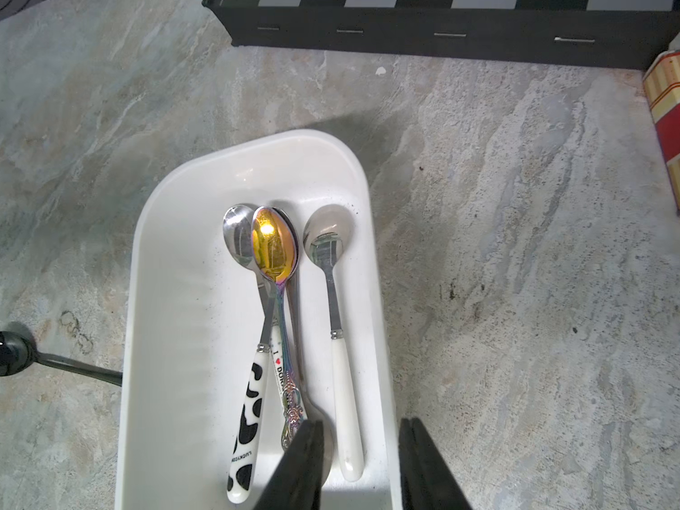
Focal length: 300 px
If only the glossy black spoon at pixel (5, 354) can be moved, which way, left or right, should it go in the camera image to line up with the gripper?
Right.

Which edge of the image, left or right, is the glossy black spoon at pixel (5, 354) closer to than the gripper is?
Left.

